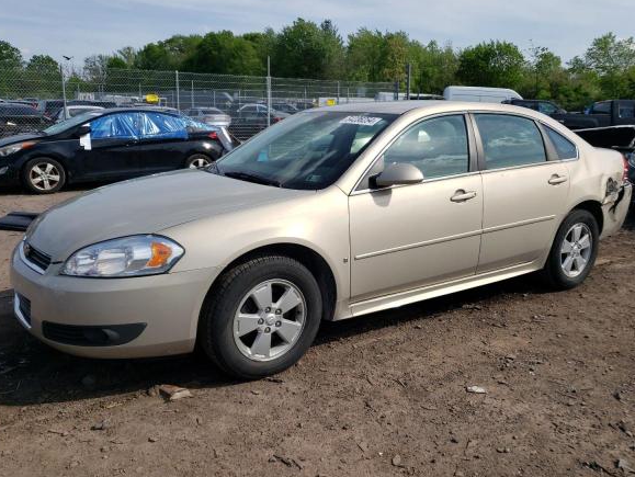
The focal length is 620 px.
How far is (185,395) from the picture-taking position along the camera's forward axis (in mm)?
3383

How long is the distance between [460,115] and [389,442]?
2.47m

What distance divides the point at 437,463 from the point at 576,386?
1.21 metres

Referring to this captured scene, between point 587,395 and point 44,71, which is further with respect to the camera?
point 44,71

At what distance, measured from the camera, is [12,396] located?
335cm

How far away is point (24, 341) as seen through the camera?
4.02m

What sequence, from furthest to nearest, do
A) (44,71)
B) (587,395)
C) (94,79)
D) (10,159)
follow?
(94,79) → (44,71) → (10,159) → (587,395)

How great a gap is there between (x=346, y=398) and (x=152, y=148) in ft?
27.7

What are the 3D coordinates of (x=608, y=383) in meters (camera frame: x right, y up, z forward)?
(1.69, -0.84, 3.60)

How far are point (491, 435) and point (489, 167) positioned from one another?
2.09 metres

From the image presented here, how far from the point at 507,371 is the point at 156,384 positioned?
207cm

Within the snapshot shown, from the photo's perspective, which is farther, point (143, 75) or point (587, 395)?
point (143, 75)

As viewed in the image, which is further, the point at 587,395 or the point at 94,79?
the point at 94,79

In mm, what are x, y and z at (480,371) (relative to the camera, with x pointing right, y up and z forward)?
(986, -800, 3740)

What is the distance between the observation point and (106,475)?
269 centimetres

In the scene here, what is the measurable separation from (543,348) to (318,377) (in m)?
1.56

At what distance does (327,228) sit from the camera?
3.64 m

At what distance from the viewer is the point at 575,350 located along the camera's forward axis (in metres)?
4.05

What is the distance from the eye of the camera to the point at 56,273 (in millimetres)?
3244

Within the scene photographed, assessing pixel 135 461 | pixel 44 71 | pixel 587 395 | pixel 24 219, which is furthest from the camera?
pixel 44 71

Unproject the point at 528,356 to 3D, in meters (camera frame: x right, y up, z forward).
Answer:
(1.34, -0.75, 3.94)

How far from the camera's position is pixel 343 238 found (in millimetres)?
3708

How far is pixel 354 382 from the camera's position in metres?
3.57
